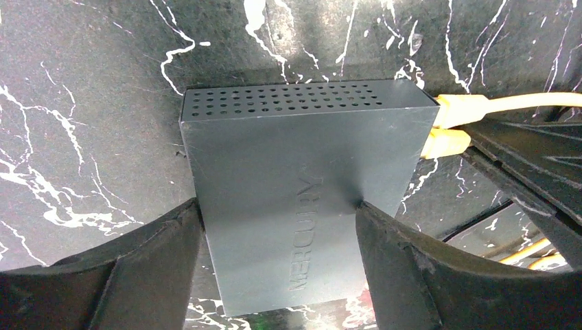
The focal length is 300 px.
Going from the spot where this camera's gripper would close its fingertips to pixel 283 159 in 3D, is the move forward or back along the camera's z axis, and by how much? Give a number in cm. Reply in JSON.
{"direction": "back", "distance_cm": 3.2}

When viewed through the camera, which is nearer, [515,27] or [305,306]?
[515,27]

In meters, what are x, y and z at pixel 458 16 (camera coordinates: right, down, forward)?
(0.070, -0.061, 0.119)

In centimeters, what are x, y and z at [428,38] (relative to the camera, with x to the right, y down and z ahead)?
(6.0, -5.4, 12.3)

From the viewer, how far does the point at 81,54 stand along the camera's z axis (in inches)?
4.14

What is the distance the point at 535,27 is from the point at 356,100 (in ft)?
0.291

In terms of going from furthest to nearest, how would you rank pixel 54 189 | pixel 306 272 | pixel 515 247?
pixel 515 247, pixel 306 272, pixel 54 189

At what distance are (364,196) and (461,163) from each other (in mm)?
80

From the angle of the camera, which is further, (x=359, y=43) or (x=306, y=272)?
(x=306, y=272)

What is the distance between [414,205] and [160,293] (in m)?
0.165

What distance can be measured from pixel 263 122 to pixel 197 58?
0.037 meters

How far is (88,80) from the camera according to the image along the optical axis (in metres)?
0.111

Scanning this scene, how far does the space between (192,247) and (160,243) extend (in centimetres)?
3.1

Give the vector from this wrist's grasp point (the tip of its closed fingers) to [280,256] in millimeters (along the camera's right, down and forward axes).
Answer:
(-1, 30, 13)

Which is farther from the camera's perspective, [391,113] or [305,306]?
[305,306]

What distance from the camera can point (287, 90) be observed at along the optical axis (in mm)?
120

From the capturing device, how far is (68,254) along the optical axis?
0.174 m

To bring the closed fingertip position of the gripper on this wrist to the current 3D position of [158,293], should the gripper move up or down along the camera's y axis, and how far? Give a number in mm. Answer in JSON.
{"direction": "down", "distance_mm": 20}

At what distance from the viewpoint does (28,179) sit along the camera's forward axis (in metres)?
0.135

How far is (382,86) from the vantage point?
0.412 feet

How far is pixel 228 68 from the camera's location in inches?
4.63

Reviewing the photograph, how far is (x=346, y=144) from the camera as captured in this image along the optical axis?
0.390 feet

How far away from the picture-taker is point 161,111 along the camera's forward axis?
0.408 feet

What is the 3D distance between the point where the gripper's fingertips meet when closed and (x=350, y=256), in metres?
0.059

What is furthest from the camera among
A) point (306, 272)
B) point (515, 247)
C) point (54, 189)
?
point (515, 247)

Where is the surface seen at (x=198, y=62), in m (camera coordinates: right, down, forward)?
(-0.034, -0.041, 0.114)

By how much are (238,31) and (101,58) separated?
51 millimetres
